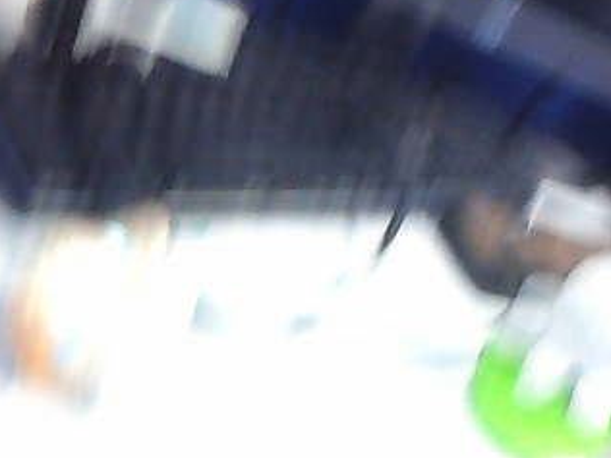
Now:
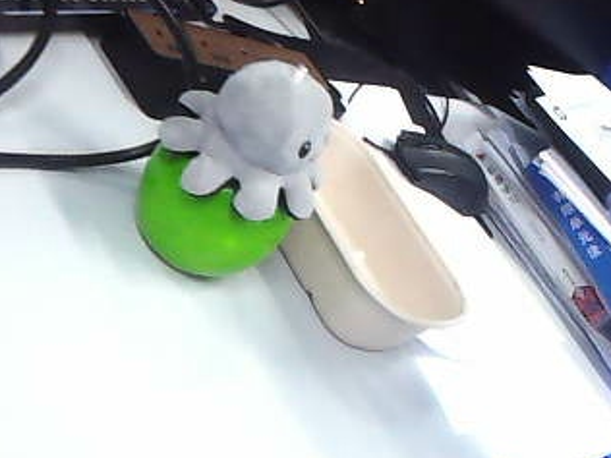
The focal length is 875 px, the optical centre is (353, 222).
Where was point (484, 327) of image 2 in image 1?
out of view
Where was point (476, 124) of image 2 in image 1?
out of view
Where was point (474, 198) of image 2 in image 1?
out of view
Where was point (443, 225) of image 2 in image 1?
out of view
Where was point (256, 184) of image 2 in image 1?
[599, 374]
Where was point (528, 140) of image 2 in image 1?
out of view
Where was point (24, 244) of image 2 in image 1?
[376, 413]
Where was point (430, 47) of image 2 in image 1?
out of view
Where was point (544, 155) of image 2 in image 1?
out of view
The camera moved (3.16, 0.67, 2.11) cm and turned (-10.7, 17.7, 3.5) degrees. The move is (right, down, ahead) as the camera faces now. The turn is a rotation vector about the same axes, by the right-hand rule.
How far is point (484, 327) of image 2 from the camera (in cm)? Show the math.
Same point in image 1: out of view, so can't triangulate
Estimated depth ~ 67.2 cm
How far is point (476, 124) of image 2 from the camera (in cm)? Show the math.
Same point in image 1: out of view, so can't triangulate
Estimated depth ~ 94.5 cm
